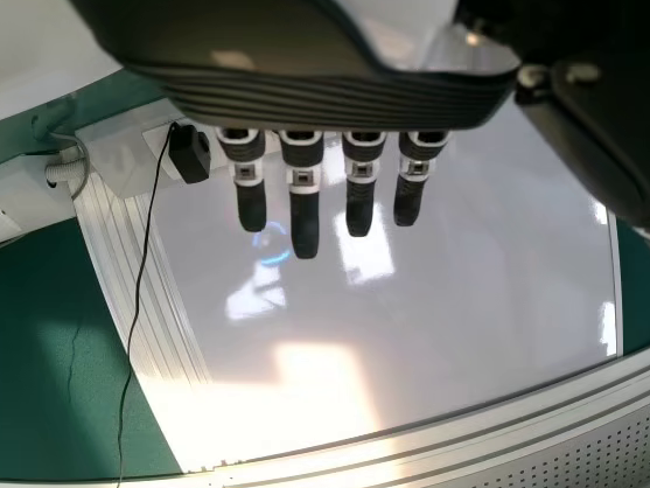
If you stretched a string from point (51, 472) straight to point (581, 309), how long would it be? A rough figure will do. approximately 91 cm
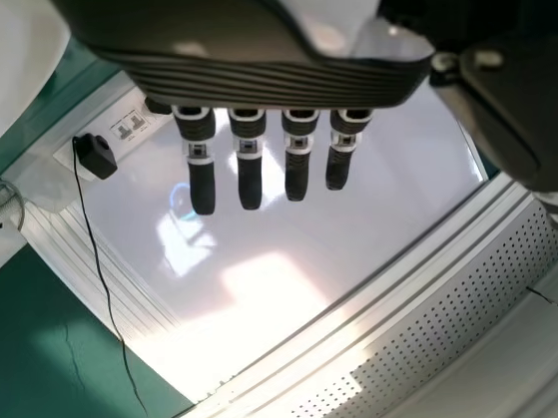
If you stretched a string from point (113, 118) straight to point (65, 131), how long would it be? A rough figure will do. approximately 7 cm
